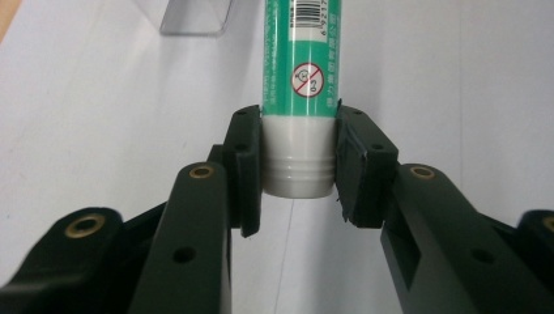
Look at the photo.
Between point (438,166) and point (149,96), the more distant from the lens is point (149,96).
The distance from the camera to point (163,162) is 20 centimeters.
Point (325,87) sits 8 centimeters from the camera.
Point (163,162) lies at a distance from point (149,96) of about 6 centimeters.
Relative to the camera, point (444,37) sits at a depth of 18 centimeters.
